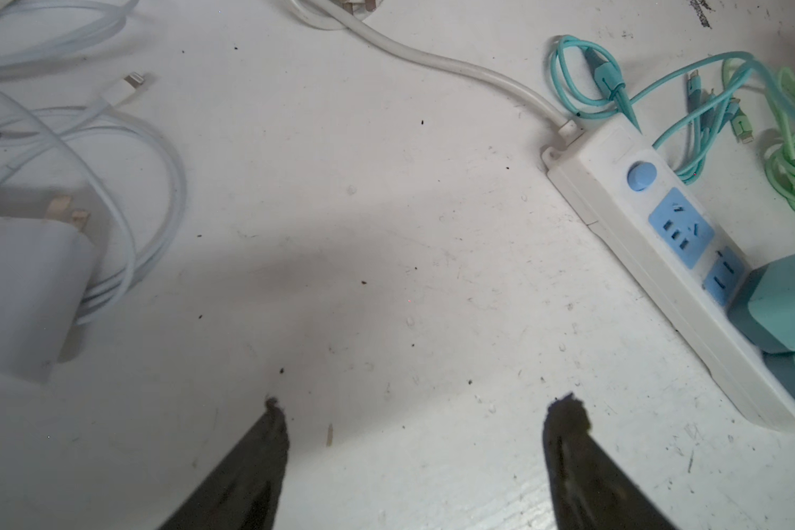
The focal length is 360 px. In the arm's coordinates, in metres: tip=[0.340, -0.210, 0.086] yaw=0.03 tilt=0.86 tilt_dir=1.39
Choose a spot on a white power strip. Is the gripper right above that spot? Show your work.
White power strip: at (615, 180)
Going straight down, the gripper lands at: (369, 400)
Error right in the image ≈ 0.127 m
Error up in the image ≈ 0.101 m
Image right, in the arm's axes = (cos(yaw), sin(yaw)) = (cos(0.03), sin(0.03)) = (1.000, 0.030)
Image up, in the arm's axes = (-sin(yaw), cos(yaw)) = (-0.030, 1.000)
Move = error right * image right + error up * image up = 0.127 * (1.000, 0.030) + 0.101 * (-0.030, 1.000) = (0.124, 0.105) m
Target = tip + move = (0.340, -0.210) + (0.124, 0.105) = (0.464, -0.105) m
Distance to move = sqrt(0.124^2 + 0.105^2) = 0.162 m
Lined up (within 0.02 m)? 0.162 >= 0.02, so no
